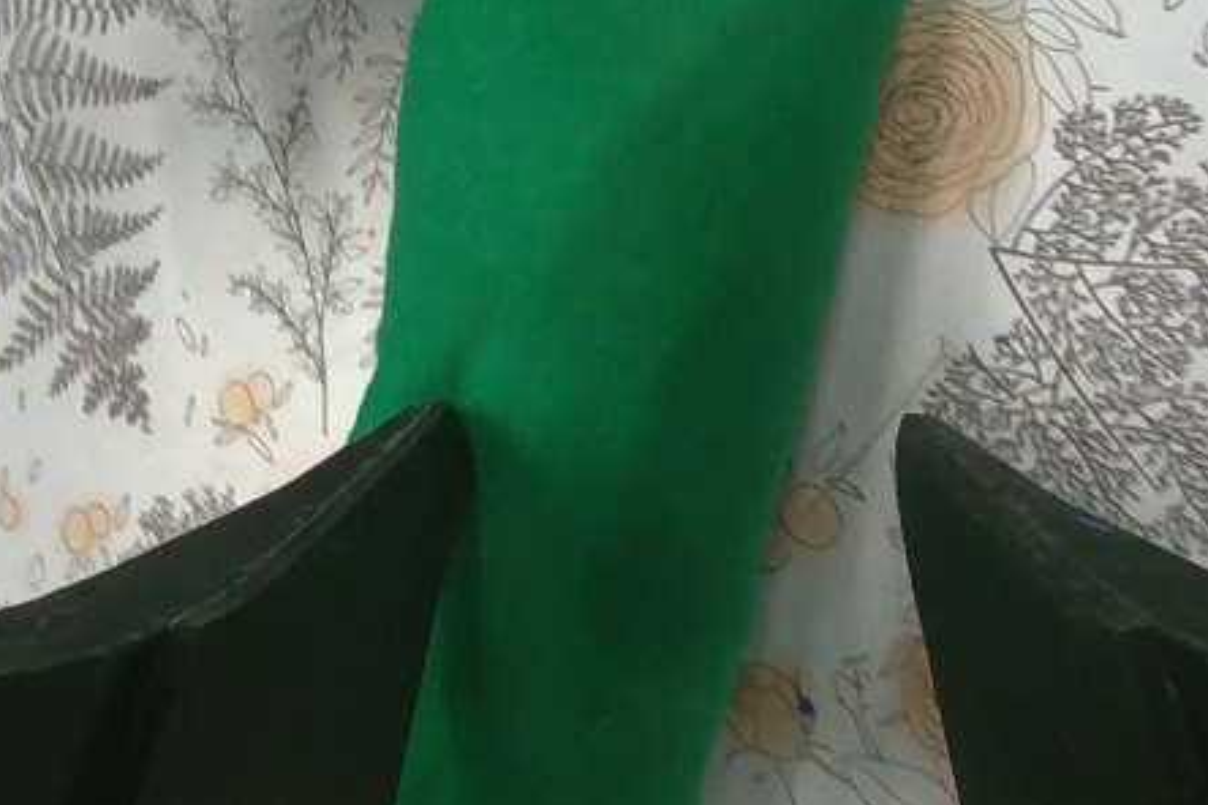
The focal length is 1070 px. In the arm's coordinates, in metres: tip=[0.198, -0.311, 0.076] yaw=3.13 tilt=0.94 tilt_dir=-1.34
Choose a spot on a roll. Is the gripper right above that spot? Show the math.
Roll: at (627, 270)
Going straight down, the gripper lands at: (675, 434)
Error right in the picture ≈ -0.006 m
Error up in the picture ≈ 0.023 m
Picture right, in the arm's axes = (cos(yaw), sin(yaw)) = (cos(3.13), sin(3.13)) = (-1.000, 0.012)
Picture up, in the arm's axes = (-sin(yaw), cos(yaw)) = (-0.012, -1.000)
Move = error right · picture right + error up · picture up = -0.006 · (-1.000, 0.012) + 0.023 · (-0.012, -1.000) = (0.006, -0.023) m
Target = tip + move = (0.198, -0.311) + (0.006, -0.023) = (0.204, -0.334) m
Length of the move = √(0.006² + (-0.023)²) = 0.024 m
Lined up (within 0.02 m)? 0.024 ≥ 0.02, so no
